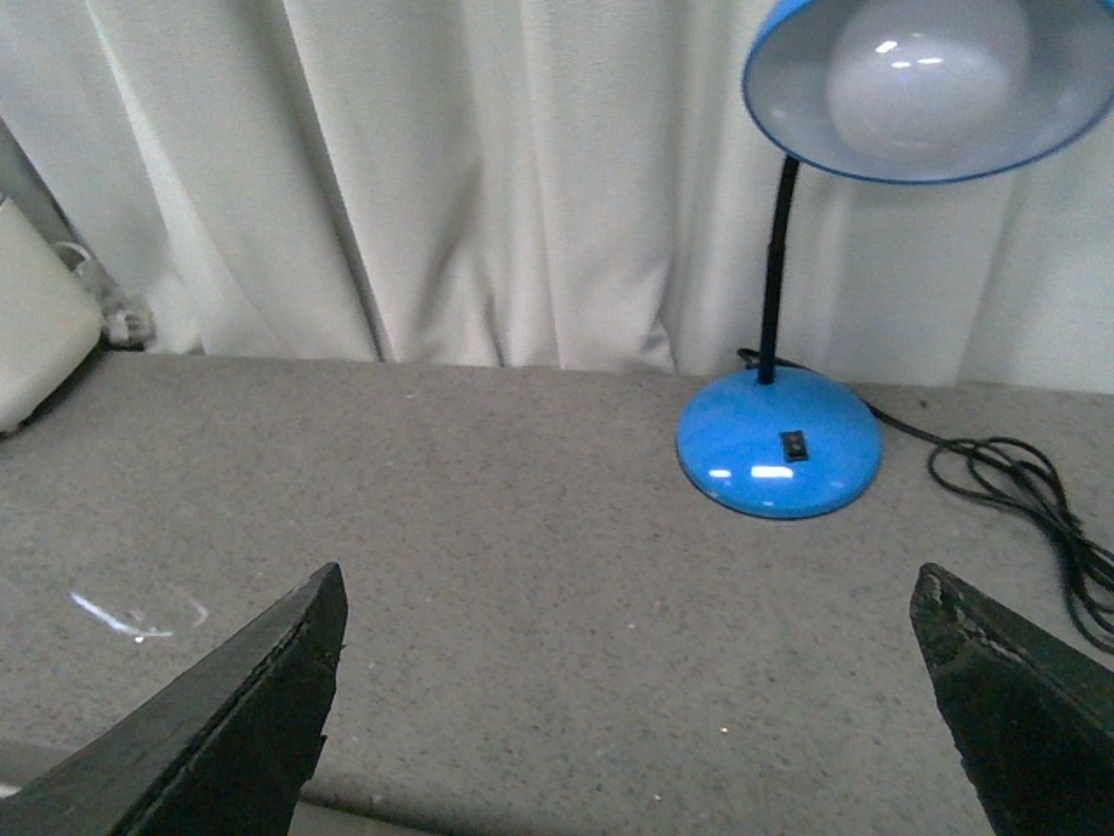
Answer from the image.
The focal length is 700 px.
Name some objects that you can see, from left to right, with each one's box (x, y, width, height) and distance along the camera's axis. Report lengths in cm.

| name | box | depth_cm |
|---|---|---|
| white curtain | [0, 0, 1114, 392] | 45.8 |
| blue desk lamp | [677, 0, 437, 519] | 22.8 |

